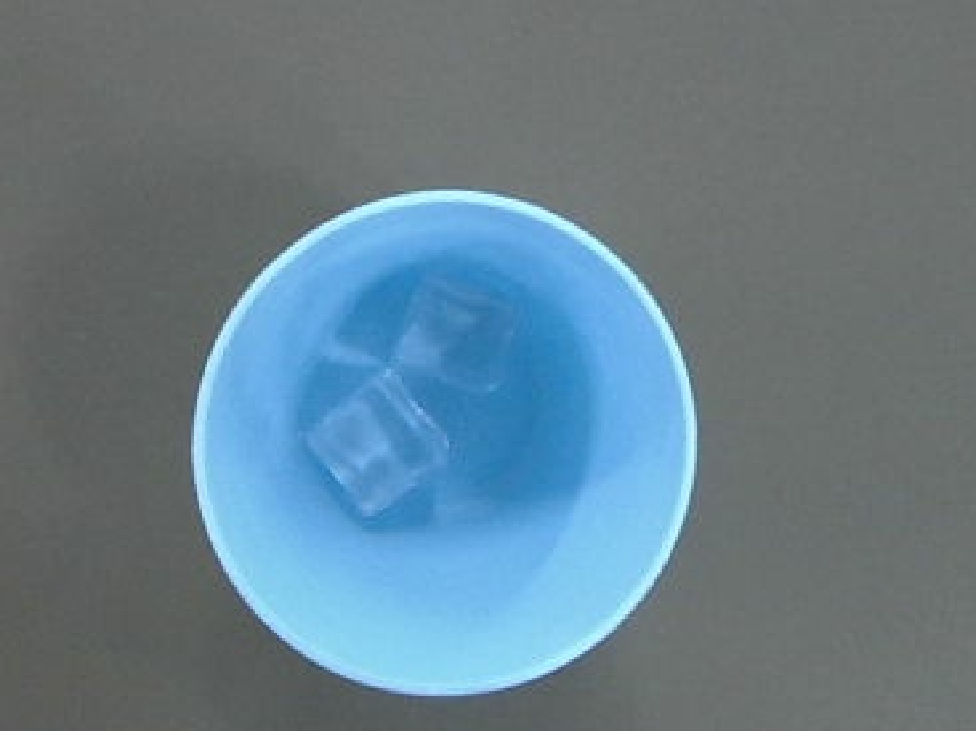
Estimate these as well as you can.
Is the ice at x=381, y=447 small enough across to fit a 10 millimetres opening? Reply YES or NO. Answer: NO
